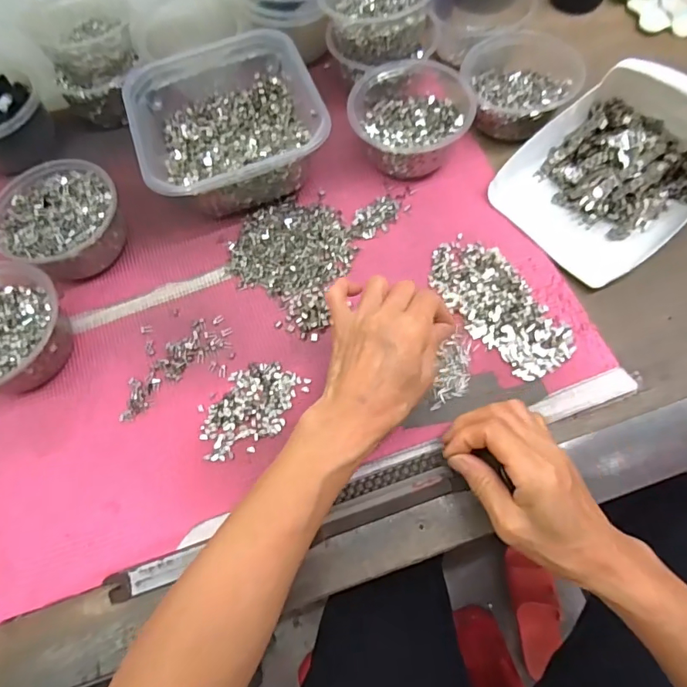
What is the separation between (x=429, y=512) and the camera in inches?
14.51

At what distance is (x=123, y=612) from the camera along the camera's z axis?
355mm

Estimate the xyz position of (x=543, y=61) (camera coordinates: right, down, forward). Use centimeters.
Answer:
(20.8, -29.4, 49.6)

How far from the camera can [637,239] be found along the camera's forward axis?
1.423 ft

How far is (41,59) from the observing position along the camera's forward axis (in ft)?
1.624

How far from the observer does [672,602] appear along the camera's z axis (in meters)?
0.286

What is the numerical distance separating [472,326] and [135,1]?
498 mm

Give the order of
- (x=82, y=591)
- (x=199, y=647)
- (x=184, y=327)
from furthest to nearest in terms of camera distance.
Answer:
(x=184, y=327) → (x=82, y=591) → (x=199, y=647)

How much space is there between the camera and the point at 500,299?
41.5cm

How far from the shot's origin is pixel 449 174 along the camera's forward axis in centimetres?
47.9

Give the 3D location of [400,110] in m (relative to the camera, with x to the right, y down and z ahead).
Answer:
(0.058, -0.240, 0.490)

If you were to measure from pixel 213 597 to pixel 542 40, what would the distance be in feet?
1.884

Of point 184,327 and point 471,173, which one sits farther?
point 471,173

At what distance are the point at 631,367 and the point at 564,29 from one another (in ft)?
1.432

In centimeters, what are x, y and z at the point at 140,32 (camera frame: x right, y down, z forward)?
(-22.2, -34.0, 51.9)

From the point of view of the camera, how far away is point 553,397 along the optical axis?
0.386 metres

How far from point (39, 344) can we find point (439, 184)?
0.386m

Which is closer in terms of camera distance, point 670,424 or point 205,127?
point 670,424

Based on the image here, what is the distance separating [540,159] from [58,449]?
20.24 inches

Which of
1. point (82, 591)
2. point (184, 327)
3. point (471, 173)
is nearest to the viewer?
point (82, 591)

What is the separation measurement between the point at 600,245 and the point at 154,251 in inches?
16.84

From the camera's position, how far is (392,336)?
0.322 m

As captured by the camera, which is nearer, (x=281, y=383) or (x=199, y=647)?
(x=199, y=647)
